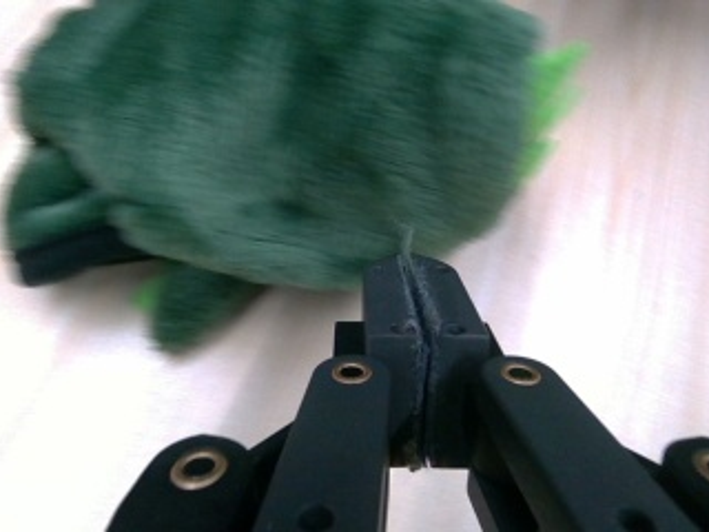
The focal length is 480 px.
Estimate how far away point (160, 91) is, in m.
0.12
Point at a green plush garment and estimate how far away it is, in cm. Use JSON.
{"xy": [264, 134], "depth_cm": 12.0}
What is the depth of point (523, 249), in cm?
17.1
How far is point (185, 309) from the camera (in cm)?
14.3
